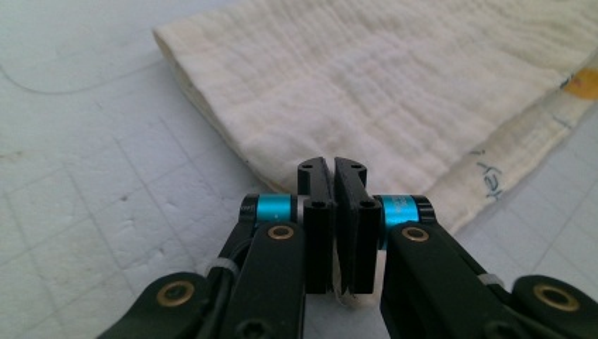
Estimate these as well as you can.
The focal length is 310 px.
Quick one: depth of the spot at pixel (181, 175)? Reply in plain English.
The distance between the lens and the spot at pixel (181, 175) is 12.0 cm.
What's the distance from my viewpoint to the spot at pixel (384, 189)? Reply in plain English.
As far as I can tell, the spot at pixel (384, 189) is 11.5 cm from the camera.
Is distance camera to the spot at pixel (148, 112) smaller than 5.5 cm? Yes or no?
no
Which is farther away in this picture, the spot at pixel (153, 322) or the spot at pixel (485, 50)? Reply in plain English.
Of the two, the spot at pixel (153, 322) and the spot at pixel (485, 50), the farther is the spot at pixel (485, 50).
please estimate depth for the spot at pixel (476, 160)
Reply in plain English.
The camera is separated from the spot at pixel (476, 160) by 14.6 cm.
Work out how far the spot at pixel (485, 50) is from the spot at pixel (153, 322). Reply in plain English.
Measured point to point, the spot at pixel (485, 50) and the spot at pixel (153, 322) are 21.9 cm apart.
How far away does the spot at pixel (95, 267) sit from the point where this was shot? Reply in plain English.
The estimated depth of the spot at pixel (95, 267) from the camera is 10.0 cm.
